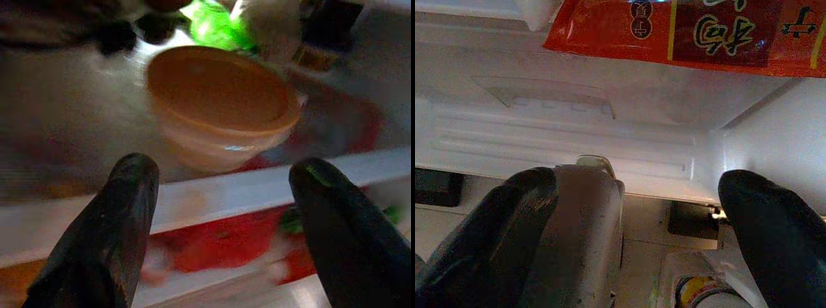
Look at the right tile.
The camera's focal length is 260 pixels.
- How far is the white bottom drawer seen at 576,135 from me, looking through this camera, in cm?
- 41.9 cm
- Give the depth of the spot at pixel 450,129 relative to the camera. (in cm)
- 44.4 cm
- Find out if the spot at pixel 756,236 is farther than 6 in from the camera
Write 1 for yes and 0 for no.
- 0
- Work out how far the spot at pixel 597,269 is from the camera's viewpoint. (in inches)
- 4.0 in
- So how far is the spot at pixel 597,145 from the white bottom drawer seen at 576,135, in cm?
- 3.9 cm
